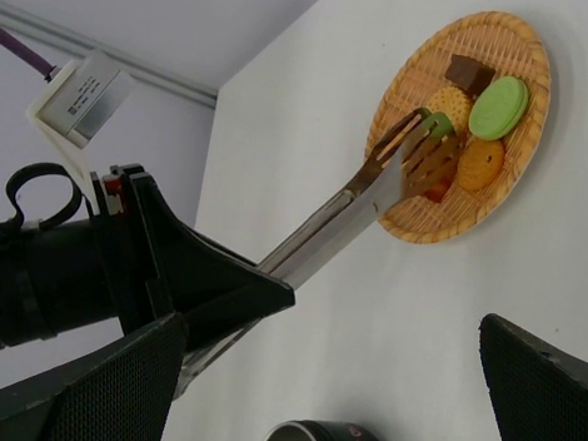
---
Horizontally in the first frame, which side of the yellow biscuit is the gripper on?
Left.
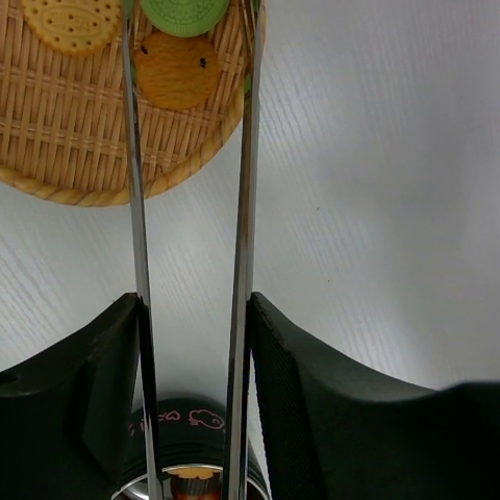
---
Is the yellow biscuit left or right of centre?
Left.
